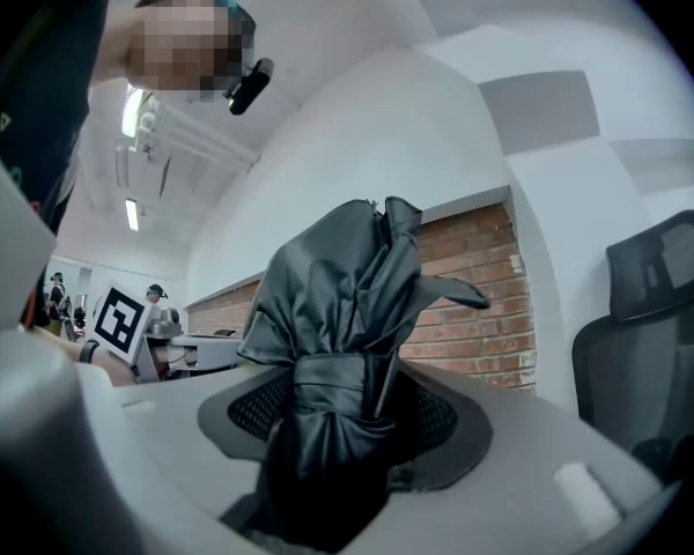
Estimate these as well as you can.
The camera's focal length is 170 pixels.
- Give a pixel on the folded umbrella, and its distance along the optical axis in cm. Return JSON.
- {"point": [342, 311], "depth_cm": 9.6}
- I need to know: is pixel 186,305 nearer the camera than pixel 241,302 is? Return JSON.
- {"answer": false}
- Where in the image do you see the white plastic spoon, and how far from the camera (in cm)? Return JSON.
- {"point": null, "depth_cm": null}
